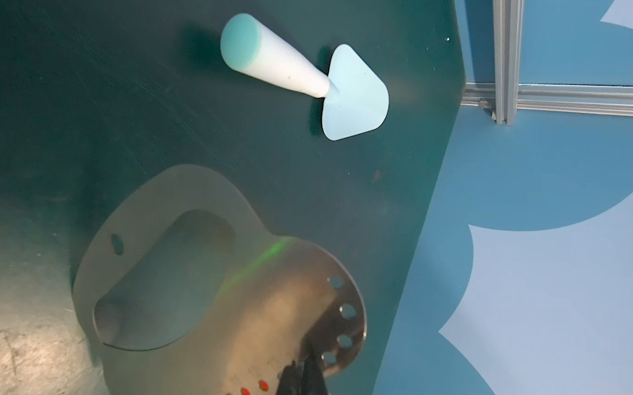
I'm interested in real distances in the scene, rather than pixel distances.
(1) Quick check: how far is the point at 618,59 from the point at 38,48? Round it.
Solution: around 69 centimetres
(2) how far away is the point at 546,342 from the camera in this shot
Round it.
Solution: around 54 centimetres
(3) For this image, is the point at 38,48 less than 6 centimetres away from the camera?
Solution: no
